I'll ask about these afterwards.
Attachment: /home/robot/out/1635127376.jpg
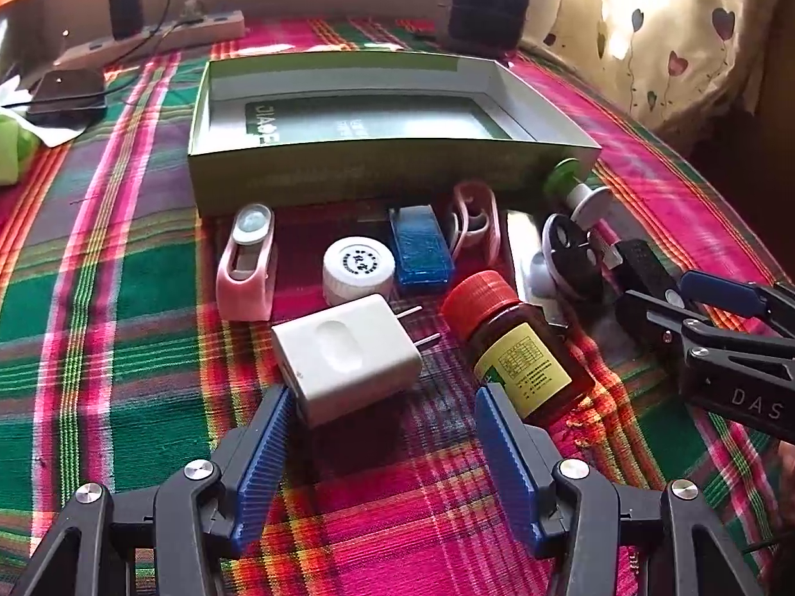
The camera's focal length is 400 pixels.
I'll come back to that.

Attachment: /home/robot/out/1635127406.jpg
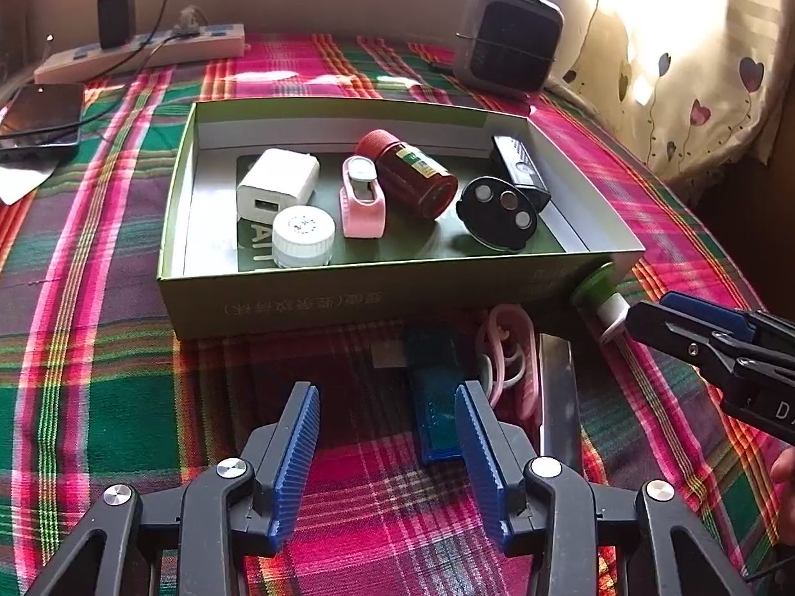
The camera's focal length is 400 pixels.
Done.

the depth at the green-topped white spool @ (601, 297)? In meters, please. 0.177
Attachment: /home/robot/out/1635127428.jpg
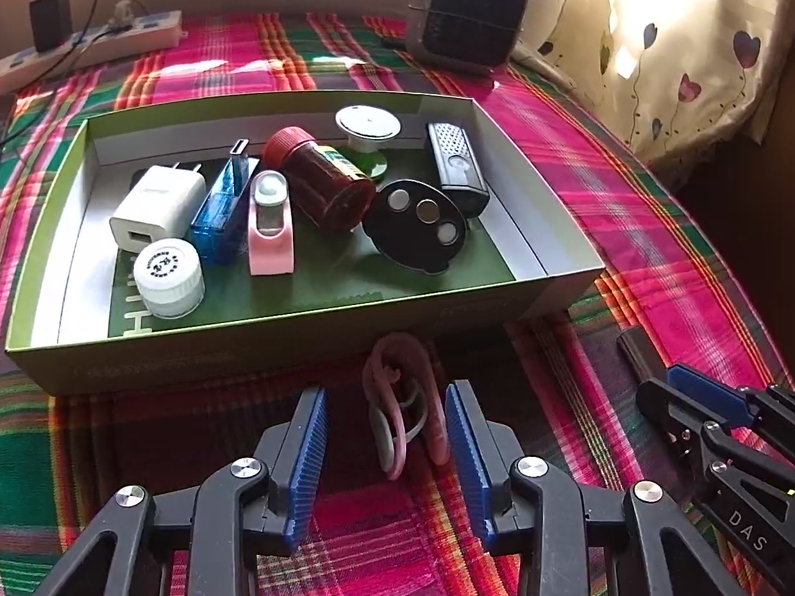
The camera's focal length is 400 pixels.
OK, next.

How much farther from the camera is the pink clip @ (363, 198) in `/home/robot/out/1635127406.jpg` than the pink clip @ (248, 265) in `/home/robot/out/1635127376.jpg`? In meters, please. 0.050
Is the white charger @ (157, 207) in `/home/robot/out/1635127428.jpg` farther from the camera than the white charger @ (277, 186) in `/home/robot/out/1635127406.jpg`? no
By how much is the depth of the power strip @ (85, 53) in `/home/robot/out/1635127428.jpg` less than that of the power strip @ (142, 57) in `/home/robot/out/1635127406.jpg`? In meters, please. 0.051
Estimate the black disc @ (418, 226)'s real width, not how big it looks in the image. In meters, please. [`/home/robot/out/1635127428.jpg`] 0.046
